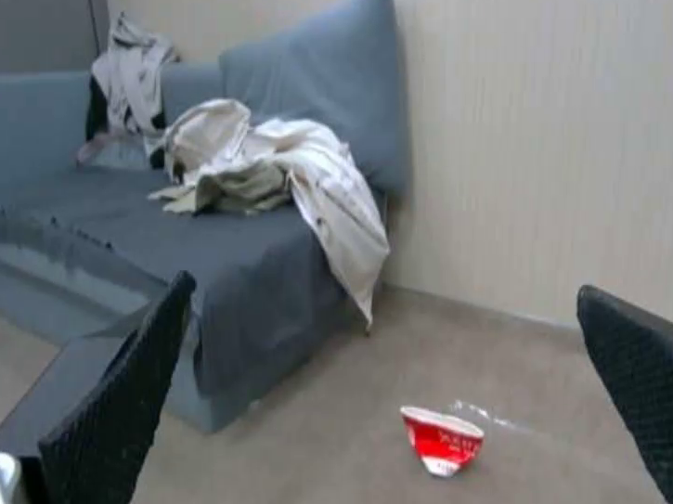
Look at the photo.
Length of the crushed red cup (longest side)?
12.8 cm
How far back from the lens is the crushed red cup?
84.3 cm
